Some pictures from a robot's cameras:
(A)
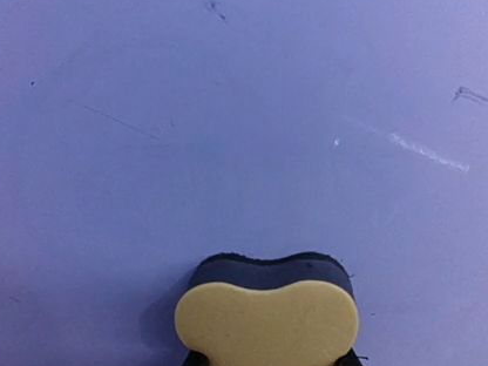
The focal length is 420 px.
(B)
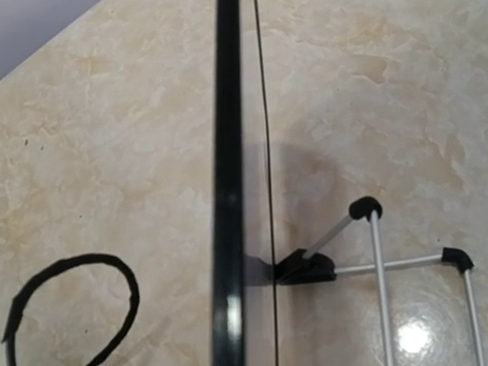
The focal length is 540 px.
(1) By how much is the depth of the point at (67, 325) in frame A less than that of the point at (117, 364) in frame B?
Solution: 12.4 in
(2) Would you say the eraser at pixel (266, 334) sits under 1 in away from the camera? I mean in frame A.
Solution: No
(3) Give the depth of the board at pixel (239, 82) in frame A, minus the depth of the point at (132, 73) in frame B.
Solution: -18.7 in
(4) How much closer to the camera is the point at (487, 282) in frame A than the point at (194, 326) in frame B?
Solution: 12.8 in
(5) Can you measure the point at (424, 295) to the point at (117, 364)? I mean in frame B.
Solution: 9.8 in
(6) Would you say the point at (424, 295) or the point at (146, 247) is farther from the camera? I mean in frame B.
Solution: The point at (146, 247)
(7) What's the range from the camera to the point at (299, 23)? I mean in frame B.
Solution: 20.7 in
